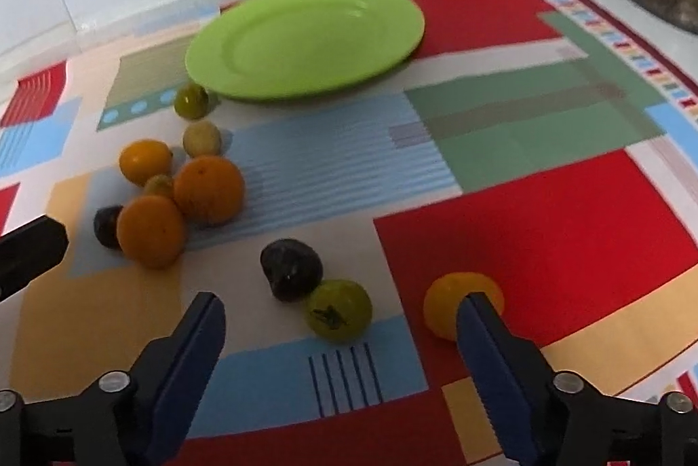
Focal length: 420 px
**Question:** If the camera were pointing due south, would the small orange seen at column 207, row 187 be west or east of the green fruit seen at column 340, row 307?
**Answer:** east

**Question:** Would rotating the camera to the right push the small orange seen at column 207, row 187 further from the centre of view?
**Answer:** yes

